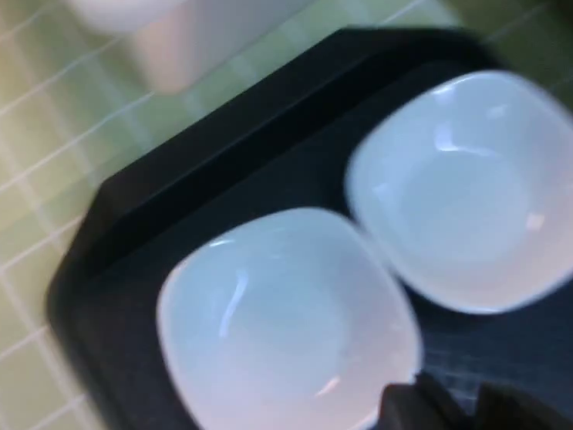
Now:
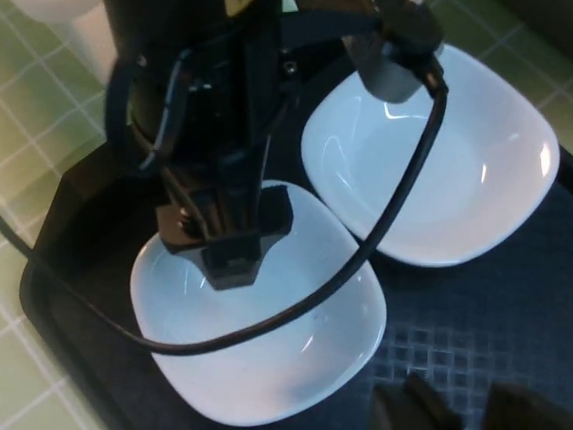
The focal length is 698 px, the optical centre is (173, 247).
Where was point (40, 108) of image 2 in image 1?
[79, 111]
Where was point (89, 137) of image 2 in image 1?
[133, 143]
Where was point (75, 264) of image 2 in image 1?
[102, 276]
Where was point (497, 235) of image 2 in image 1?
[546, 289]
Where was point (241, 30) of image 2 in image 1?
moved
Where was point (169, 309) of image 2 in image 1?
[194, 333]
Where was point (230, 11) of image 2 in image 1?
moved
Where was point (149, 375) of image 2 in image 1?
[168, 400]
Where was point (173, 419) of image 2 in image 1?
out of view
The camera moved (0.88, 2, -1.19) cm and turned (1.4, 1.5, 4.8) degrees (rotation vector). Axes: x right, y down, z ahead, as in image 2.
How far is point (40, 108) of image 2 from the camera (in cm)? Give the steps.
Same point in image 1: (79, 111)
Lens distortion: small
Corrected for the turn = (79, 111) rotated by (-1.4, -1.5, -4.8) degrees = (50, 137)
Parallax in y = 137 - 108 = 29 px
Pixels from centre = 137 - 247 = -110 px
Depth = (focal length * move down - pixels from centre * move ahead) / parallax = (698 * 2 - (-110) * (-1.19)) / 29 = (1396 - 130.9) / 29 = 1265.1 / 29 = 43.6 cm
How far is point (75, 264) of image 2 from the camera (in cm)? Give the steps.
Same point in image 1: (102, 276)
Lens distortion: small
Corrected for the turn = (102, 276) rotated by (-1.4, -1.5, -4.8) degrees = (87, 300)
Parallax in y = 300 - 264 = 36 px
Pixels from centre = 300 - 247 = 53 px
Depth = (focal length * move down - pixels from centre * move ahead) / parallax = (698 * 2 - 53 * (-1.19)) / 36 = (1396 - (-63.07)) / 36 = 1459.07 / 36 = 40.5 cm
